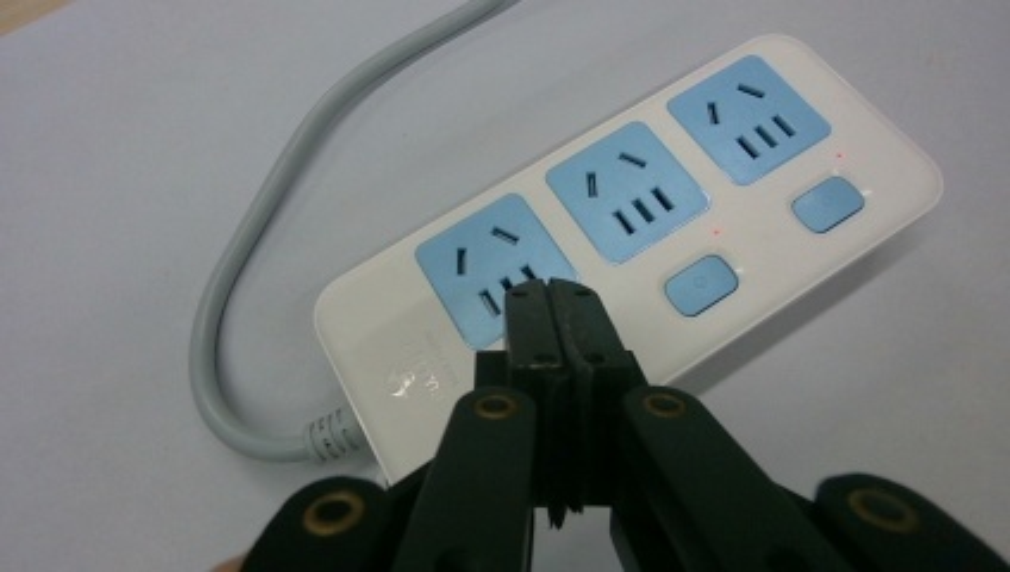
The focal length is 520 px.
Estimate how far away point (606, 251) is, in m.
0.137
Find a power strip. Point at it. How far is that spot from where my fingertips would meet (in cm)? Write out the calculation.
Where the fingertips would meet: at (549, 320), depth ≈ 11.4 cm
Power strip: at (620, 201), depth ≈ 14.2 cm
Ahead = object depth - fingertip depth = 14.2 - 11.4 = 2.8 cm
Right of the fingertips ≈ 2.2 cm
Down from the fingertips ≈ -3.1 cm
Total distance = √(ahead² + right² + down²) = √(2.8² + 2.2² + (-3.1)²) = 4.7 cm
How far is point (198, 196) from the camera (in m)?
0.189
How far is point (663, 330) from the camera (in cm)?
13.0
